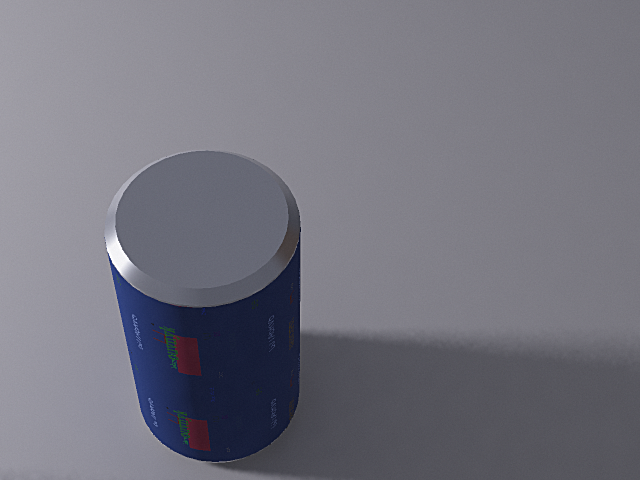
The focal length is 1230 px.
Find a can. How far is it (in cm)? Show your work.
Position in the image: (209, 300)
Edges: (119, 306), (299, 306)
Size in pixels = 299 - 119 = 180 px
Real size ≈ 6.3 cm
Depth = focal length * real size / size in pixels = 1230 * 6.3 / 180 = 43.0 cm
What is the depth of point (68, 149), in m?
0.587
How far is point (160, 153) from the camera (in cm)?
58.7
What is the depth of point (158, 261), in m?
0.401
